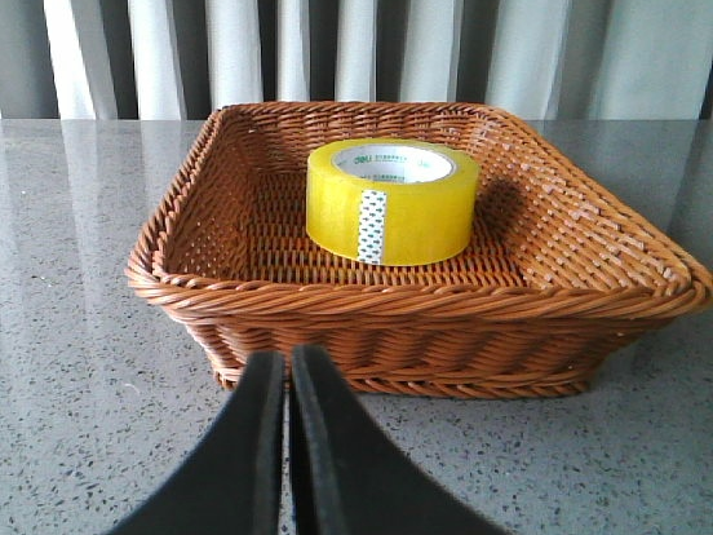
(1) If this photo were flipped horizontally, which side would the brown wicker basket at (565, 275) be on, left or right?
Solution: left
(2) If the brown wicker basket at (565, 275) were slid sideways to the nearer side edge of the photo, which edge would it reach, right or left?
Solution: right
